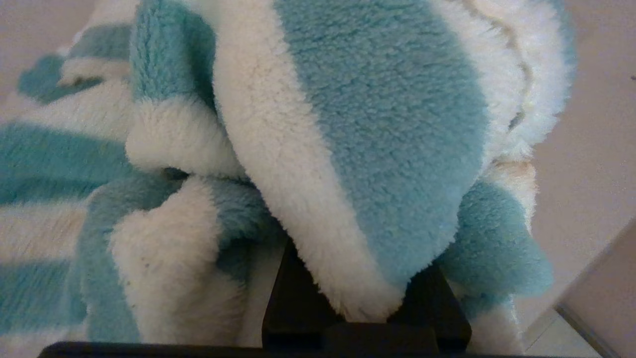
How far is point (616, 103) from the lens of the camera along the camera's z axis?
160mm

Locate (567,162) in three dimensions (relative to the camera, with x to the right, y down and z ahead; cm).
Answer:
(11.7, -0.9, 15.2)

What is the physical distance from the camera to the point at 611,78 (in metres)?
0.165

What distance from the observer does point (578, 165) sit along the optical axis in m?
0.151

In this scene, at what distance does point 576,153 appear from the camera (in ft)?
0.502

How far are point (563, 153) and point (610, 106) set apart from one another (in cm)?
3.8

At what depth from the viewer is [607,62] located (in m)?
0.169

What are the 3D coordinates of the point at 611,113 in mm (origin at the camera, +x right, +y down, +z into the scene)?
(145, -34, 159)

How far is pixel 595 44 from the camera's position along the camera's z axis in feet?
0.571

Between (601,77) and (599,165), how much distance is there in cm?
5.1

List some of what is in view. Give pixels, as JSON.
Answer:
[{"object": "cloth", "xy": [347, 124]}]

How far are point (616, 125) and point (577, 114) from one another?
0.057 feet

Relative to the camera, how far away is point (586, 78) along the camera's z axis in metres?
0.167

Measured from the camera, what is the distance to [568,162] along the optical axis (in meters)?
0.152
